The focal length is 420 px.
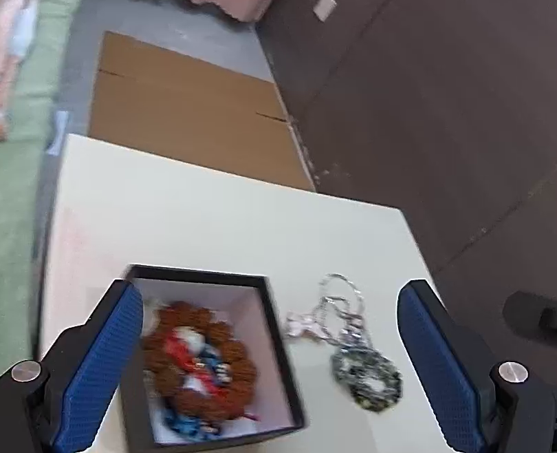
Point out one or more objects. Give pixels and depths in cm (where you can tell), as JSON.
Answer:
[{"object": "dark wall", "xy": [505, 39], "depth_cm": 77.9}, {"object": "dark bead bracelet", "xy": [368, 373]}, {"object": "small white table", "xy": [210, 218], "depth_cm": 39.1}, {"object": "black open box", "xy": [282, 356], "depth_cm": 28.1}]

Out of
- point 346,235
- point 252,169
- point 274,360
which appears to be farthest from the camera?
point 252,169

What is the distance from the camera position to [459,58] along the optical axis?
89.1cm

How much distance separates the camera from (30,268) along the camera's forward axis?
273mm

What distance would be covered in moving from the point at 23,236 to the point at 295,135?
1214 millimetres

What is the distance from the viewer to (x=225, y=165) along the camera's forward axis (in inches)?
45.14

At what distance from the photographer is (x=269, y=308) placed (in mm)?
299

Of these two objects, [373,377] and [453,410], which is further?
[373,377]

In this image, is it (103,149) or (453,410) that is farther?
(103,149)

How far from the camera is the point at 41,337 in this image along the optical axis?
0.247m

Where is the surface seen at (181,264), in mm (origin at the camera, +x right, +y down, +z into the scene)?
(-80, 33, 345)

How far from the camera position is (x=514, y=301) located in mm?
173

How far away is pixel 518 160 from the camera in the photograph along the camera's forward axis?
0.754 meters

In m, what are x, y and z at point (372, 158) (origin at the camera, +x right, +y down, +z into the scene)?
(0.254, -0.179, 1.111)

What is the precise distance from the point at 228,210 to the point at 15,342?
0.777 ft

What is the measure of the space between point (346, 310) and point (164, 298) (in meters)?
0.199

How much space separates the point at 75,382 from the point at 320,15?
153.6 centimetres

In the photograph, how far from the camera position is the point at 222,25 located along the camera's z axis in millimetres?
1669
